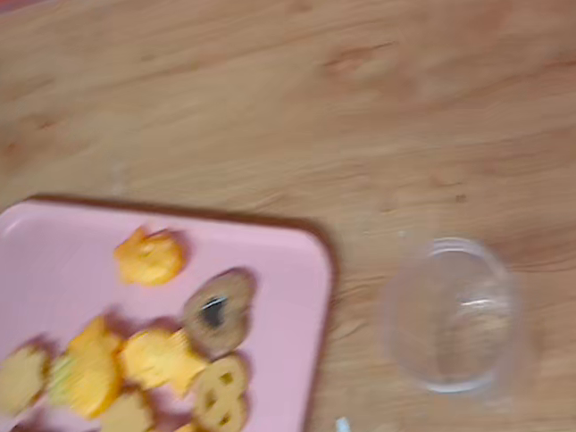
### Please report how much more distance separates the camera from the spot at pixel x=62, y=132 than from the spot at pixel x=422, y=411.
Around 21.4 cm, I think.

### Please report how much more distance separates the camera from the spot at pixel x=37, y=13 than from the spot at pixel x=535, y=311.
Around 30.2 cm, I think.

### Please report how much more distance separates the camera from the spot at pixel x=2, y=6 than from the spot at pixel x=115, y=227.
Around 17.6 cm, I think.

### Depth reading at the spot at pixel x=301, y=307?
Depth: 42.0 cm.

### How far would I have to move to get from the spot at pixel x=2, y=6 to the spot at pixel x=115, y=227 in a straight line?
Around 32.0 cm, point to point.

### In three-dimensional space, how far apart are the spot at pixel x=301, y=307 and the spot at pixel x=37, y=13?
Just about 42.6 cm.

### what's the real distance the spot at pixel x=422, y=411 to the spot at pixel x=62, y=132
Around 39.3 cm, point to point.

